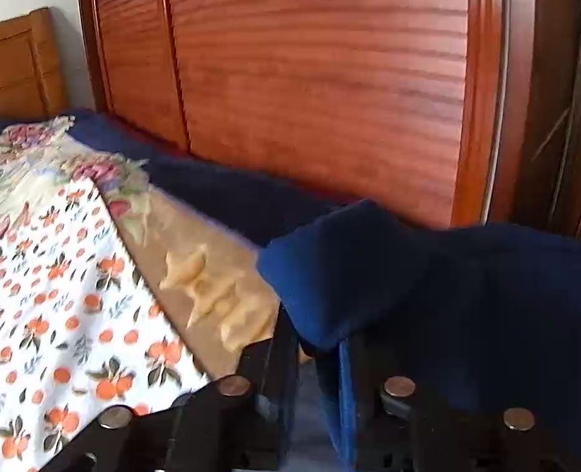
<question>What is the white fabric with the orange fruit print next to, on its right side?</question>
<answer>Tan patterned fabric</answer>
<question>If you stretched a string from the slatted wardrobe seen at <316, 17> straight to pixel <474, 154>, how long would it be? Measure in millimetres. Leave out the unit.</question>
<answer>266</answer>
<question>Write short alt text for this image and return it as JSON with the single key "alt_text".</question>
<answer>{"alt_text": "Robot gripper grasping dark blue fabric on a bed beside wooden furniture"}</answer>
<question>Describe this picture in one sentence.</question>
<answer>A dark gripper reaches over a bed with patterned fabrics and holds up a piece of navy blue cloth, with reddish-brown slatted wooden furniture behind it.</answer>
